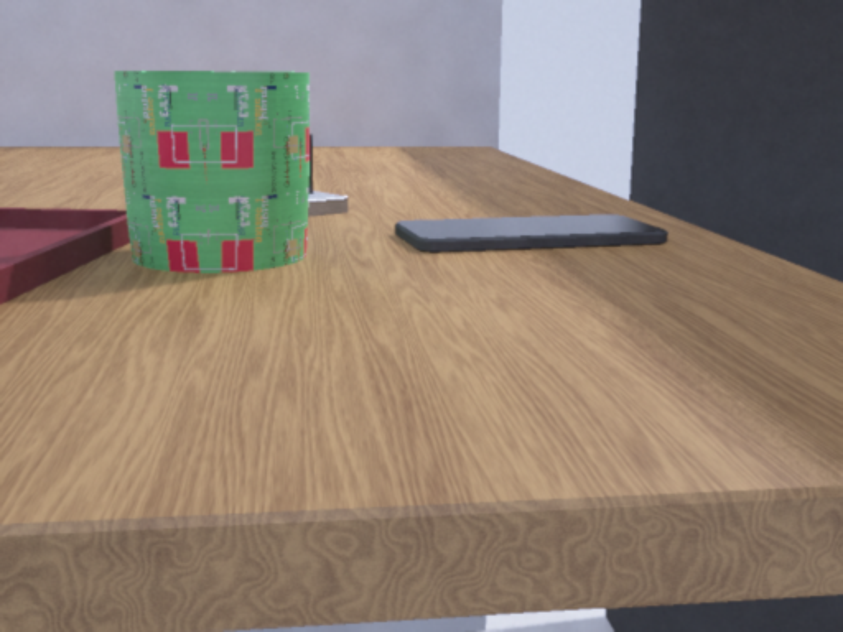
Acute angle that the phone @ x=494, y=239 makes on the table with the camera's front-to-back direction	76°
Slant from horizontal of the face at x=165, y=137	89°
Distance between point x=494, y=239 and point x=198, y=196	169 mm
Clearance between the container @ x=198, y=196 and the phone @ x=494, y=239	61 mm
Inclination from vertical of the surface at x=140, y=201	3°
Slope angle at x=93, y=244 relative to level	89°
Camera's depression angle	14°
